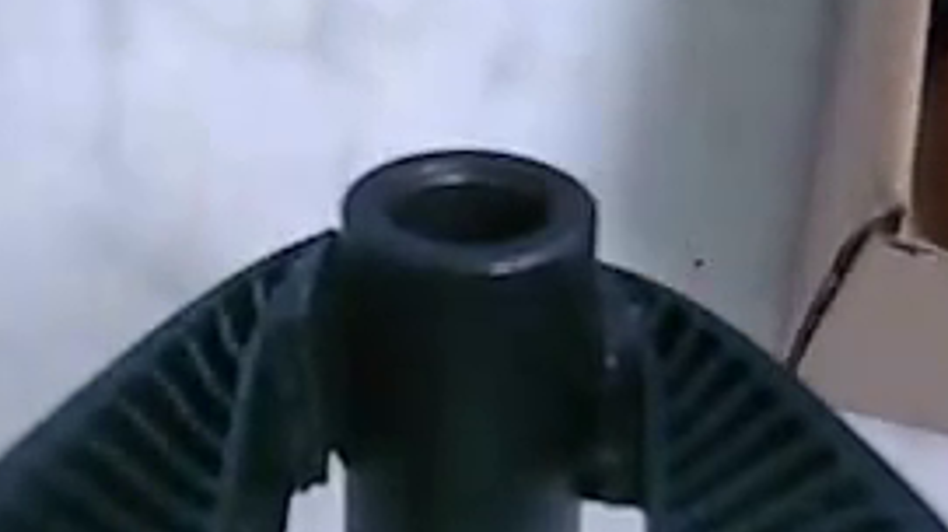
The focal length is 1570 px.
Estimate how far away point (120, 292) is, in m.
0.20
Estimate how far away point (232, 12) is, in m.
0.22
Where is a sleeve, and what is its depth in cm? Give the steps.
Location: (460, 414)
Edges: (330, 411), (603, 411)
Size in pixels = 603 - 330 = 273 px
Physical size ≈ 2.1 cm
Depth = focal length × physical size / size in pixels = 1570 × 2.1 / 273 = 12.1 cm
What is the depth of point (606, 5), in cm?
22.3
